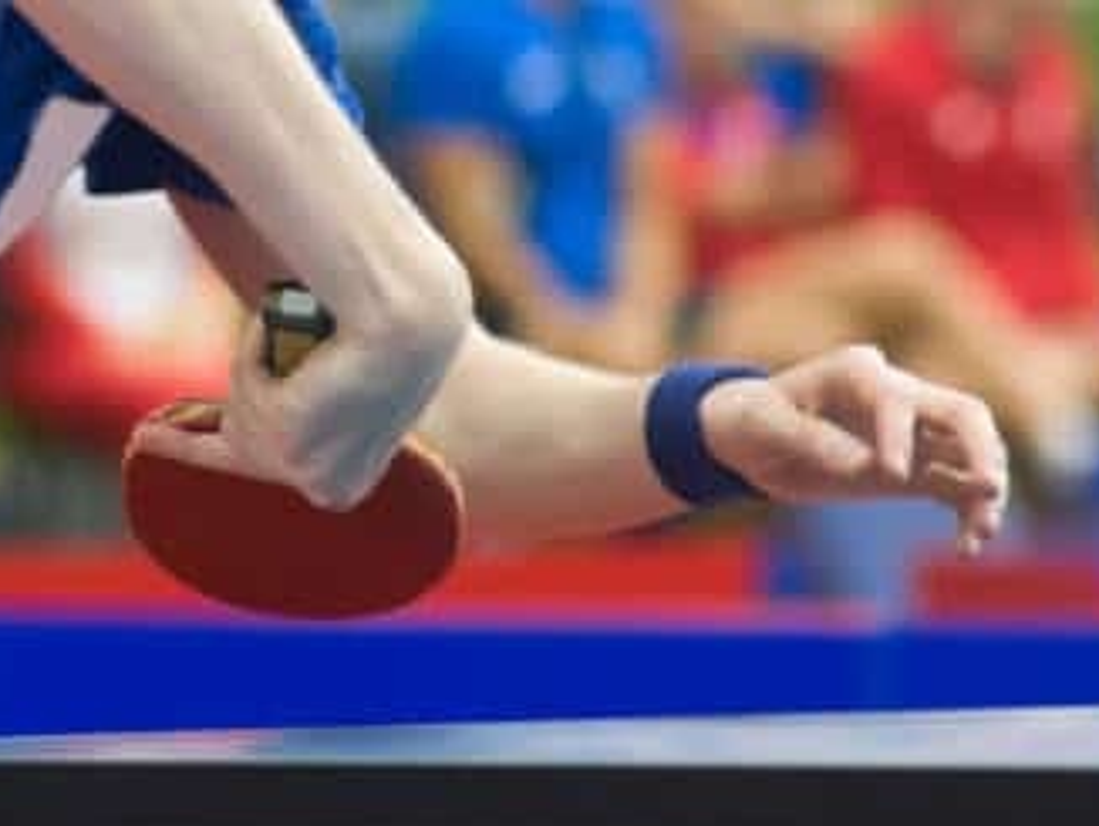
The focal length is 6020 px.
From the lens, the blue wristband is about 2.80 m away.
